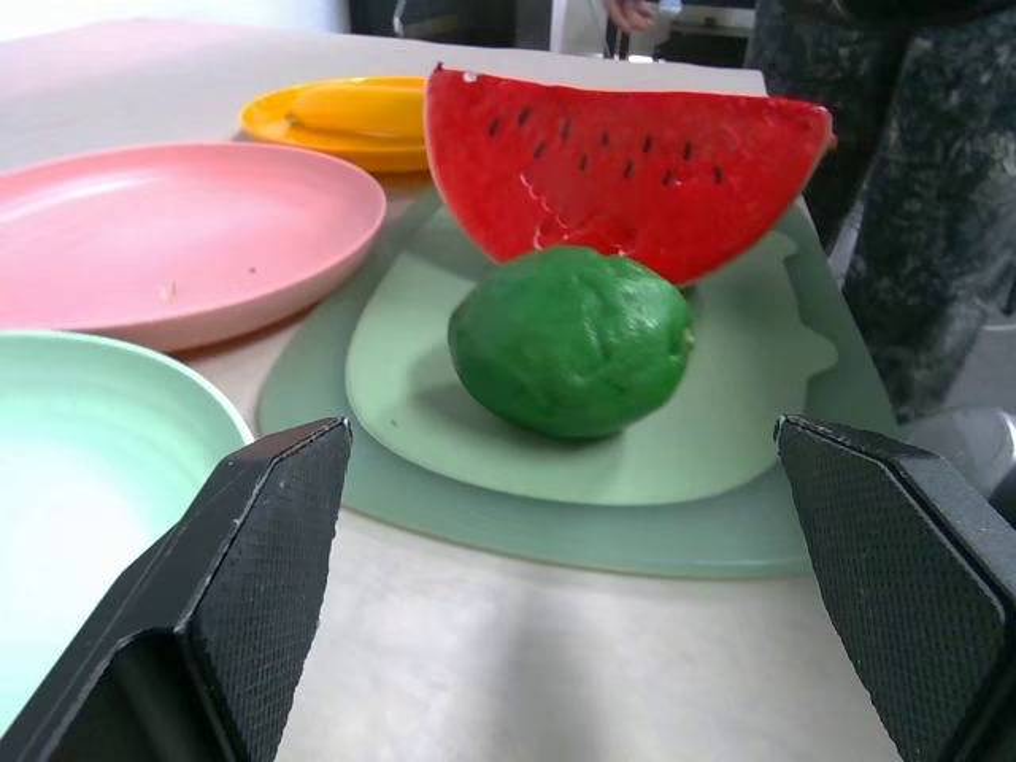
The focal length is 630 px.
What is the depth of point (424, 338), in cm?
23.1
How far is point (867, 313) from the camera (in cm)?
82.9
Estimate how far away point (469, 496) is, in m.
0.17
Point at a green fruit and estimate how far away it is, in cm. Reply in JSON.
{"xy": [569, 342], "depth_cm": 15.7}
